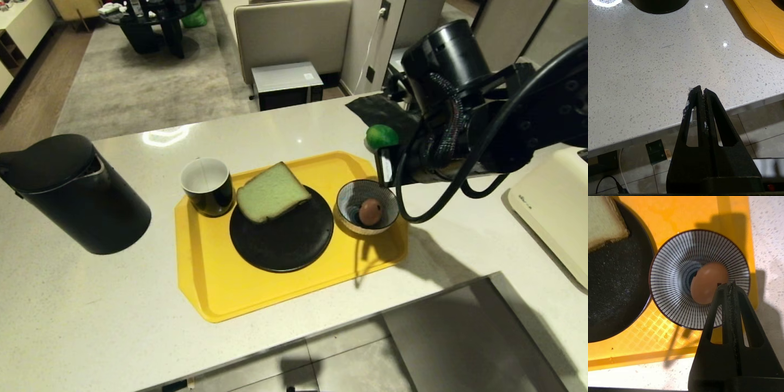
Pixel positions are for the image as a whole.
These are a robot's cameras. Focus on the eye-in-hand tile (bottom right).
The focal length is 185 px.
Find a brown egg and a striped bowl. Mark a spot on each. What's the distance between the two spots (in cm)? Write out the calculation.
Brown egg: at (708, 282), depth ≈ 22.9 cm
Striped bowl: at (670, 281), depth ≈ 24.2 cm
Offset across the image ≈ 4.9 cm
Depth offset = 24.2 − 22.9 = 1.3 cm
Distance = √(offset across the image² + depth offset²) = √(4.9² + 1.3²) = 5.1 cm
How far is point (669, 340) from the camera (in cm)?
28.1
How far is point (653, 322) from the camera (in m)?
0.276
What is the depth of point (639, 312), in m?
0.259
